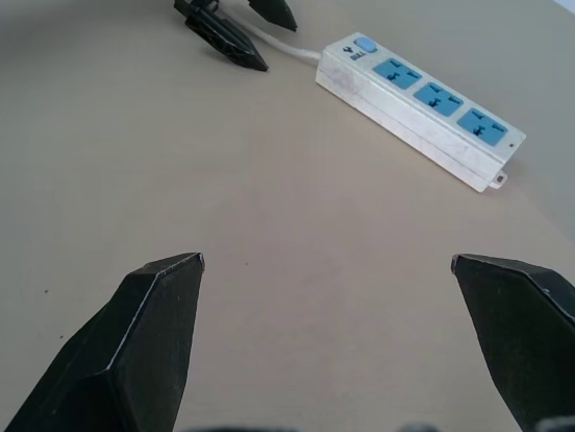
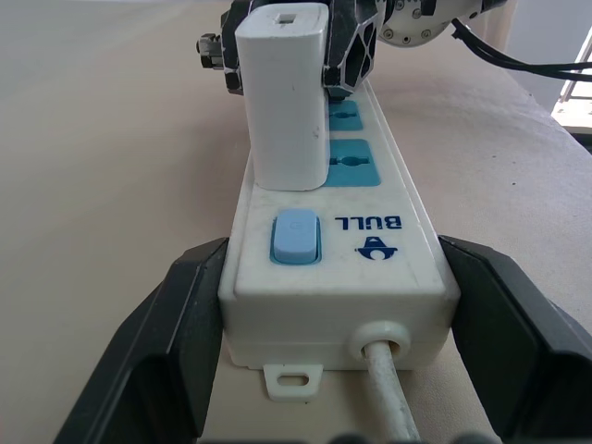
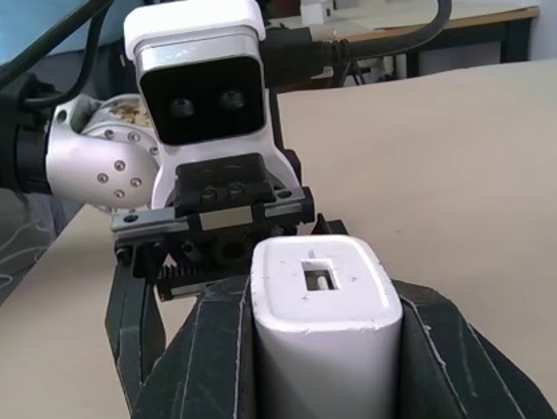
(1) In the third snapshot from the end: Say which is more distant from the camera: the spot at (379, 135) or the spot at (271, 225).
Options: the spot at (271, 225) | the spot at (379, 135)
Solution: the spot at (379, 135)
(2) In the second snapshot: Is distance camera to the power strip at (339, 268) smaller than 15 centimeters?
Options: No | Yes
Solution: Yes
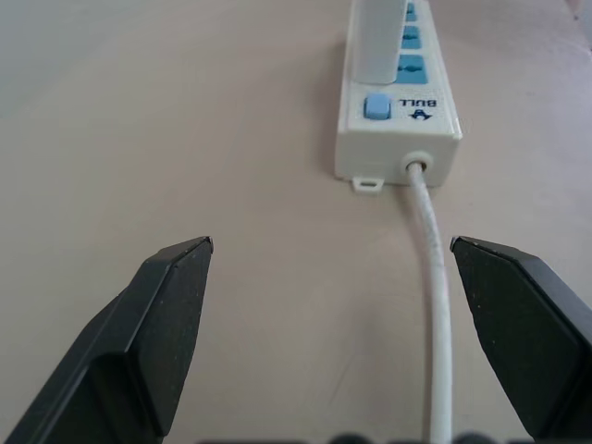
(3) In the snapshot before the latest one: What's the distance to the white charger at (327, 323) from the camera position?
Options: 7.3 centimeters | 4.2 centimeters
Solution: 7.3 centimeters
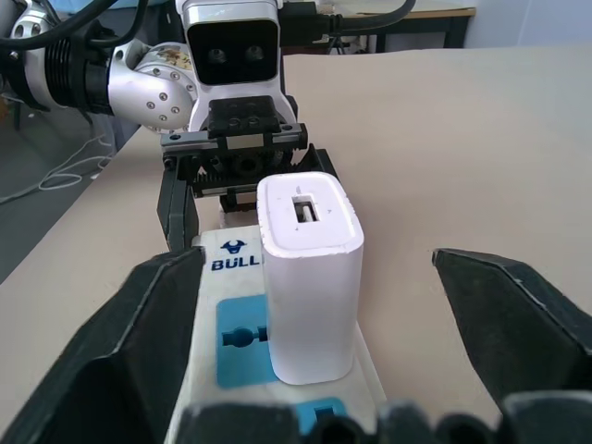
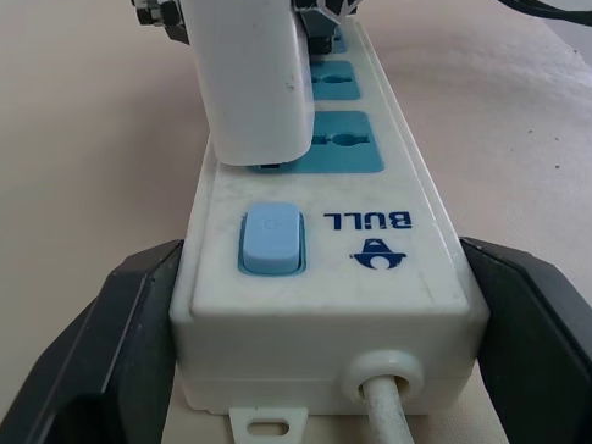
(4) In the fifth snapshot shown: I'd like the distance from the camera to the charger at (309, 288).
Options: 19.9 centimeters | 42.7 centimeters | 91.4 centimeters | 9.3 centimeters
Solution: 9.3 centimeters
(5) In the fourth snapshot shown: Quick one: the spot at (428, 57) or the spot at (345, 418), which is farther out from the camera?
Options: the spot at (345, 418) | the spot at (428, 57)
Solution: the spot at (428, 57)
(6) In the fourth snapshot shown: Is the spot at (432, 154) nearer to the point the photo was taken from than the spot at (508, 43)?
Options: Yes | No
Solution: Yes
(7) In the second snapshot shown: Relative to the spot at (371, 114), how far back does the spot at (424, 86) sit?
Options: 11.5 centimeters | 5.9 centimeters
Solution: 11.5 centimeters
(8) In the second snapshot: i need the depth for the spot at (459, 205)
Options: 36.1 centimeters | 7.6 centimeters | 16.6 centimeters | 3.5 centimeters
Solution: 16.6 centimeters
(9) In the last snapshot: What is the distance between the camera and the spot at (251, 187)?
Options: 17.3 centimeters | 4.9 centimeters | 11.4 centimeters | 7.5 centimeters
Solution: 11.4 centimeters
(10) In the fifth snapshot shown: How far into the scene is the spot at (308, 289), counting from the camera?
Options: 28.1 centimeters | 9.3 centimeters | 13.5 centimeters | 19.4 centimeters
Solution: 9.3 centimeters
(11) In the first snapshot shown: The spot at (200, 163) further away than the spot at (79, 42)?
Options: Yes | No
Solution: No
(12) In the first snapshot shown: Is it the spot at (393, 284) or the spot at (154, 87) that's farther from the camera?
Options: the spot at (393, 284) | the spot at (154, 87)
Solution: the spot at (154, 87)
